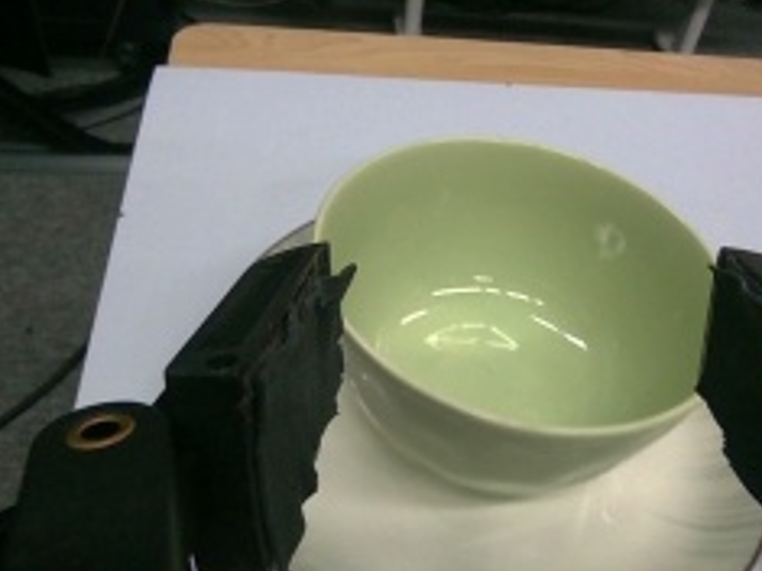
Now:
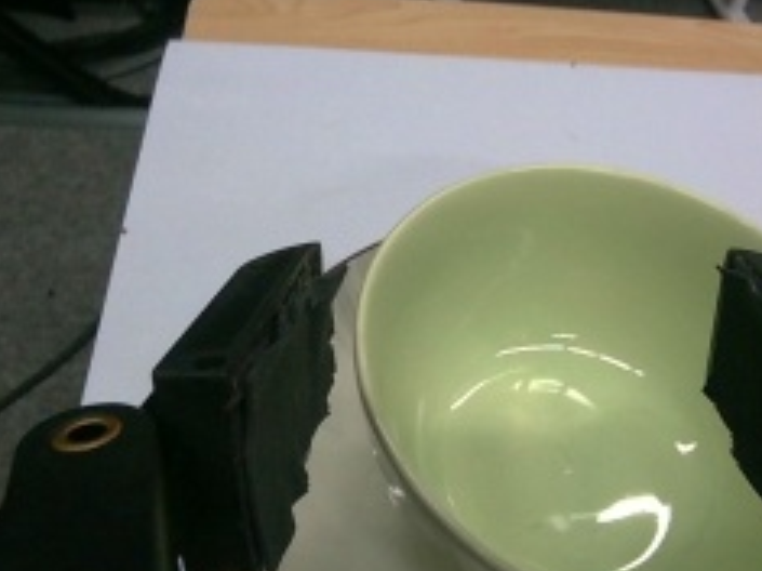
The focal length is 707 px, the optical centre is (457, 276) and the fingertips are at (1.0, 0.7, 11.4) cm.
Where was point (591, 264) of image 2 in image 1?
[506, 219]
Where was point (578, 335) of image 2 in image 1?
[496, 278]
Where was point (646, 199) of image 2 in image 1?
[560, 170]
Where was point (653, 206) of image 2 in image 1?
[566, 176]
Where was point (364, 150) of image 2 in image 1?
[326, 153]
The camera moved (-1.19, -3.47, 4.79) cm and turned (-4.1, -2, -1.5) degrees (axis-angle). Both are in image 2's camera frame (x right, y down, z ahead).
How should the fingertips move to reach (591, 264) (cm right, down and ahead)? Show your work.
In image 1: (506, 219)
Lens distortion: small
Without the rotation = (506, 219) rotated by (4.1, 2, 1.5) degrees = (534, 169)
Shift in y = 169 - 264 = -95 px
Pixels from centre = 169 - 276 = -107 px
Depth = (focal length * move down - pixels from centre * move ahead) / shift = (707 * (-3.47) - (-107) * 4.79) / (-95) = (-2453.29 - (-512.53)) / (-95) = -1940.76 / (-95) = 20.4 cm
Right of the camera = (x - centre x) * depth / focal length = (591 - 457) * 20.4 / 707 = 3.9 cm
Down from the camera = (y - centre y) * depth / focal length = (264 - 276) * 20.4 / 707 = -0.3 cm
Offset = (right, down, depth) - fingertips = (3.9, -0.3, 20.4) - (1.0, 0.7, 11.4) = (2.9, -1.0, 9.0) cm
If I closed now, would that point be between the fingertips? no
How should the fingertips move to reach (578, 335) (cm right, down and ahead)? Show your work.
In image 1: (496, 278)
Lens distortion: small
Without the rotation = (496, 278) rotated by (4.1, 2, 1.5) degrees = (522, 229)
Shift in y = 229 - 335 = -106 px
Pixels from centre = 229 - 276 = -47 px
Depth = (focal length * move down - pixels from centre * move ahead) / shift = (707 * (-3.47) - (-47) * 4.79) / (-106) = (-2453.29 - (-225.13)) / (-106) = -2228.16 / (-106) = 21.0 cm
Right of the camera = (x - centre x) * depth / focal length = (578 - 457) * 21.0 / 707 = 3.6 cm
Down from the camera = (y - centre y) * depth / focal length = (335 - 276) * 21.0 / 707 = 1.8 cm
Offset = (right, down, depth) - fingertips = (3.6, 1.8, 21.0) - (1.0, 0.7, 11.4) = (2.6, 1.1, 9.6) cm
If I closed now, would that point be between the fingertips? no
